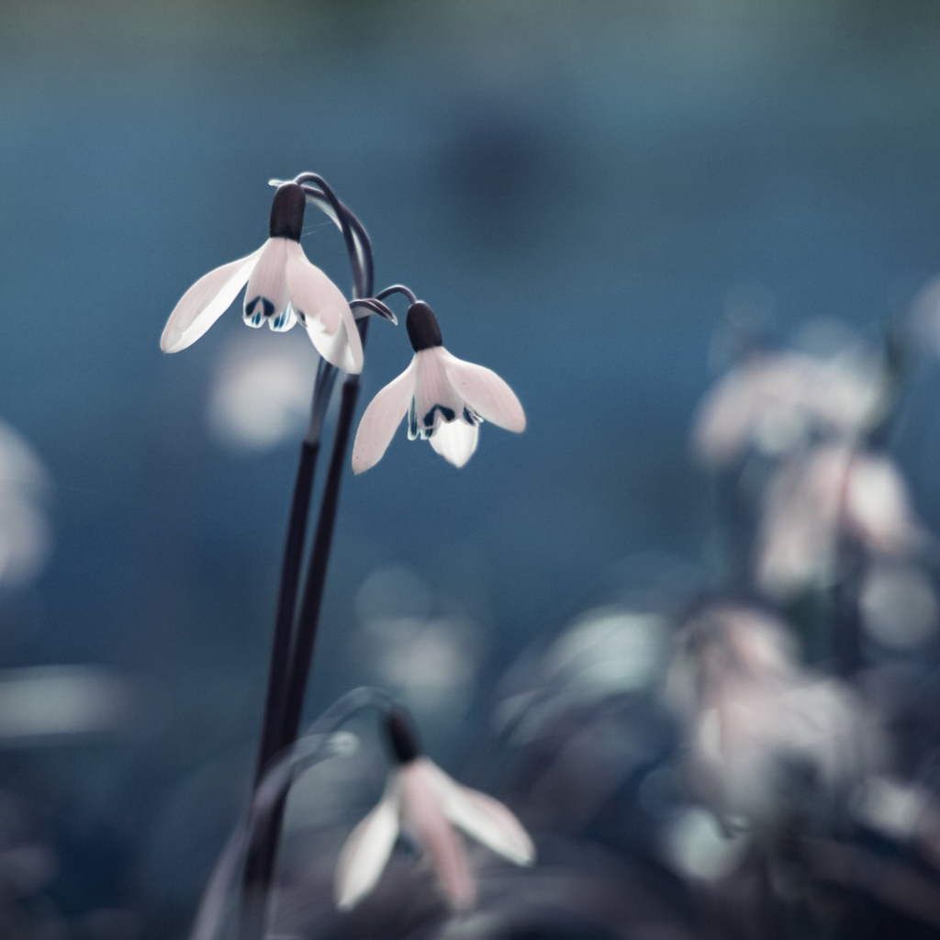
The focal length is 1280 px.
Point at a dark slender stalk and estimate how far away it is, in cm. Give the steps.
Location: (319, 556)
Edges: (251, 934), (353, 218)
Size in pixels = √((353 − 251)² + (934 − 218)²) = 723 px
Real size ≈ 10.6 cm
Depth = focal length × real size / size in pixels = 1280 × 10.6 / 723 = 18.8 cm
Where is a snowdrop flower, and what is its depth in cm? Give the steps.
Location: (273, 291)
Edges: (188, 289), (342, 296)
Size in pixels = √((342 − 188)² + (296 − 289)²) = 154 px
Real size ≈ 2.1 cm
Depth = focal length × real size / size in pixels = 1280 × 2.1 / 154 = 17.5 cm
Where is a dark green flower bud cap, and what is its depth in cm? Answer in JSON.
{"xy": [287, 211], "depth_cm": 17.3}
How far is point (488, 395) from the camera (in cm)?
17.4
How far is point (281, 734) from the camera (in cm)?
19.5
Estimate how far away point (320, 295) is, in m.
0.167
